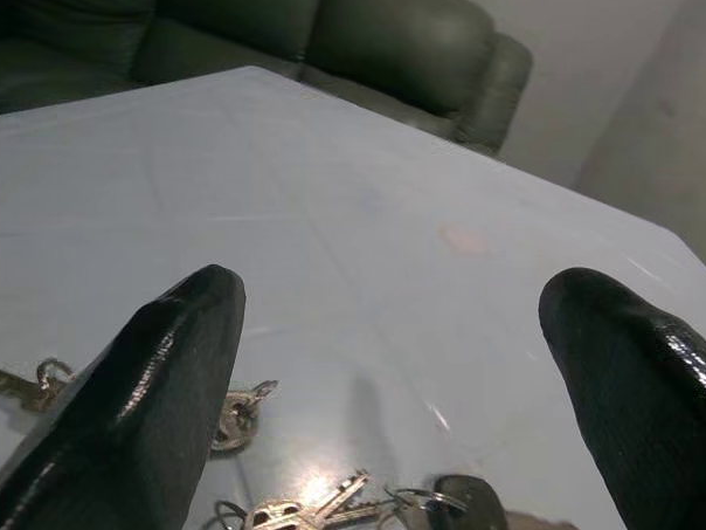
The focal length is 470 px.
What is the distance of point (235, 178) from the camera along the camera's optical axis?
1.360ft

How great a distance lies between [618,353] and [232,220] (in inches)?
12.14

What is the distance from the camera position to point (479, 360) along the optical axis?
305 millimetres

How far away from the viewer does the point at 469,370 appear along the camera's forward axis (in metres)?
0.29

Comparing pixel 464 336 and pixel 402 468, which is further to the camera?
pixel 464 336

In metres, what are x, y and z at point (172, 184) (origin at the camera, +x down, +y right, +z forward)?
(-0.062, -0.139, 0.367)

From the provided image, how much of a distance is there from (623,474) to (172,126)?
1.565ft

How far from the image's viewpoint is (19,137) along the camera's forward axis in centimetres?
35.0

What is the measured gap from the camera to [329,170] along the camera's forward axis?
50.9 centimetres

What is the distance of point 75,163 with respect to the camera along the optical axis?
34.6 centimetres

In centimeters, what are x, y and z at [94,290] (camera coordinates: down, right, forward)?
(1.3, -13.3, 24.4)

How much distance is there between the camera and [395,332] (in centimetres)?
30.1

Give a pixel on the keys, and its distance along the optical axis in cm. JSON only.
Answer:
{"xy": [299, 514], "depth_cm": 18.1}

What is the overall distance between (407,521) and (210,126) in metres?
0.43

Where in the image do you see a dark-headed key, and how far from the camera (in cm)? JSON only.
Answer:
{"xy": [471, 516], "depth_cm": 19.7}

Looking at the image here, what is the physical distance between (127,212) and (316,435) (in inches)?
7.88

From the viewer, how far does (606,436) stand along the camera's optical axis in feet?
0.26

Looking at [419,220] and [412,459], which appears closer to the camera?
[412,459]

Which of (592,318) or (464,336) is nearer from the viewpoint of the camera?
(592,318)
